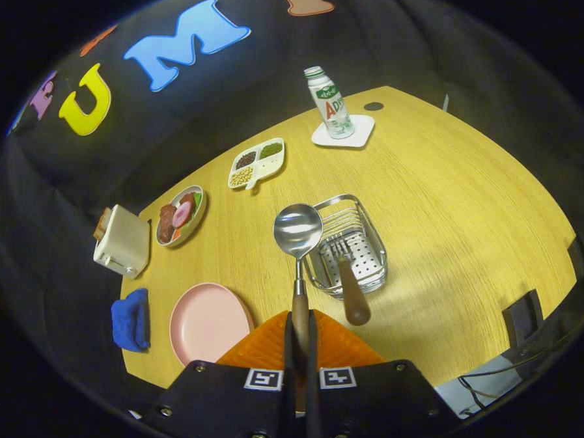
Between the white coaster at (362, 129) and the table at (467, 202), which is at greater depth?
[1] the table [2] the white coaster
[2] the white coaster
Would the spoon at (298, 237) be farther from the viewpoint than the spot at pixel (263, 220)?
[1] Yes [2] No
[2] No
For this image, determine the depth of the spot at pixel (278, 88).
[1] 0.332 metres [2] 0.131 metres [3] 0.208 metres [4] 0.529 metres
[4] 0.529 metres
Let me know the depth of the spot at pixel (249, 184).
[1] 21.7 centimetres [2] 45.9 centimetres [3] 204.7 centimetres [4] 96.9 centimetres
[2] 45.9 centimetres
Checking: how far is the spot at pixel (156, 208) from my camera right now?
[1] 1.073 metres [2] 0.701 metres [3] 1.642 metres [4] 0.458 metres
[2] 0.701 metres
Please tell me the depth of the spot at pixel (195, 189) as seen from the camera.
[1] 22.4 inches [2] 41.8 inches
[1] 22.4 inches
